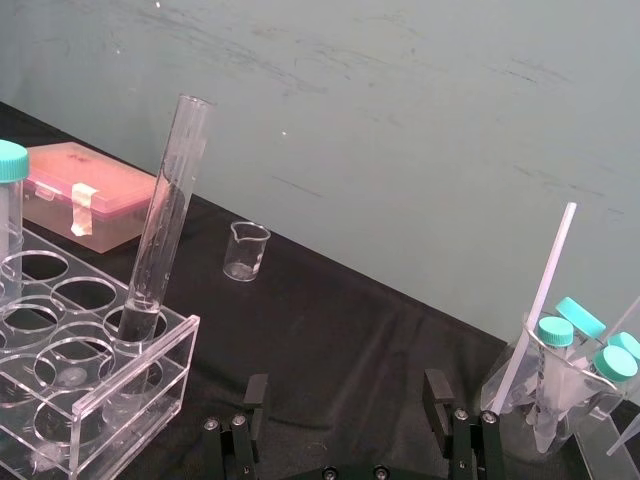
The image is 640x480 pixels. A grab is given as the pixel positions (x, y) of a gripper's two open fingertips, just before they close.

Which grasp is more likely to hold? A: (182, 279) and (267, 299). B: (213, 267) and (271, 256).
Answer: B

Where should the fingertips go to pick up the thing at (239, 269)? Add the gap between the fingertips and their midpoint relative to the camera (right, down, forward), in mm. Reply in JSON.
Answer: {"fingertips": [[213, 257], [271, 265]], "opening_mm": 57, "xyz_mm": [-79, 15, 387]}

